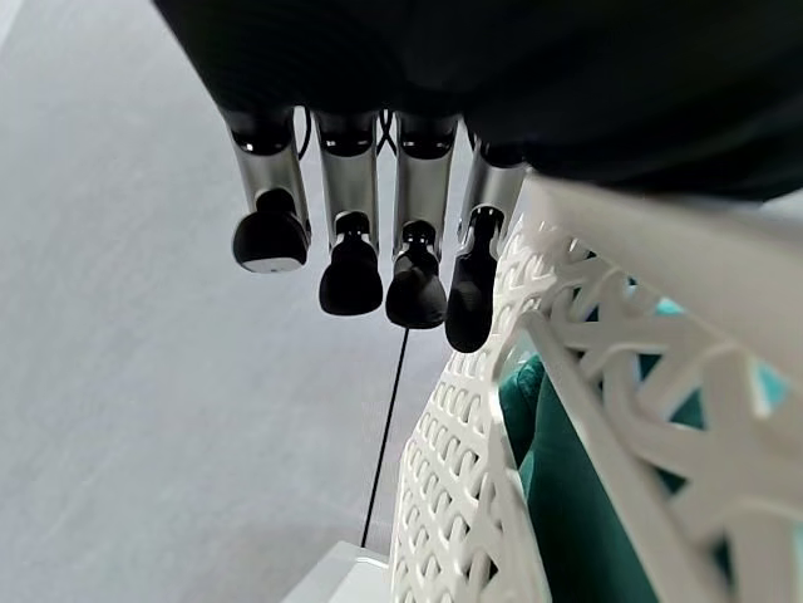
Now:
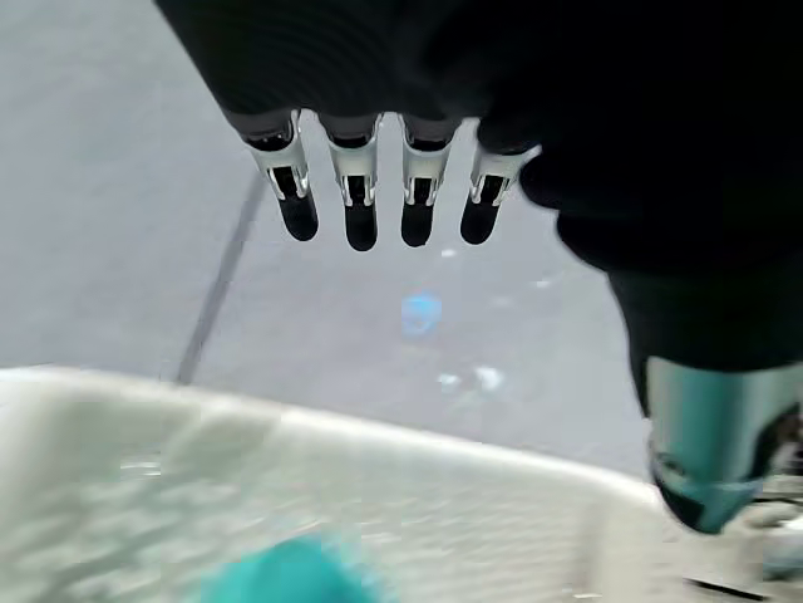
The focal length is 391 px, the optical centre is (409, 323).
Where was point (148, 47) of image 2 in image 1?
[312, 201]
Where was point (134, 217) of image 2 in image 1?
[319, 341]
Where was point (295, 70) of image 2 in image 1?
on the gripper
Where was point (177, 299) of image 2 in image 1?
[359, 405]
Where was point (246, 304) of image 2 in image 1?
[415, 403]
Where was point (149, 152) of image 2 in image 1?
hidden
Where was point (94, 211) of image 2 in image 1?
[290, 340]
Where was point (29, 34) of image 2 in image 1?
[226, 210]
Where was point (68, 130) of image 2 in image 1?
[264, 279]
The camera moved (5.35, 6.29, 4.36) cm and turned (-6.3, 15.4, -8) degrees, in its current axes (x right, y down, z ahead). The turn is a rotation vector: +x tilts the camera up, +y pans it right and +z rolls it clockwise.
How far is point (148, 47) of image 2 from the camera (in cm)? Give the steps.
In image 1: (312, 201)
Lens distortion: small
Without the rotation = (312, 201) rotated by (6.3, -15.4, 8) degrees = (207, 113)
Parallax in y = 113 - 47 = 66 px
Pixels from centre = 113 - 323 = -210 px
Depth = (focal length * move down - pixels from centre * move ahead) / parallax = (391 * 6.29 - (-210) * 4.36) / 66 = (2459.39 - (-915.6)) / 66 = 3374.99 / 66 = 51.1 cm
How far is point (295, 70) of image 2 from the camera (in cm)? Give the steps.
In image 1: it moves with the camera, so can't triangulate
Estimated depth ≈ 6.6 cm
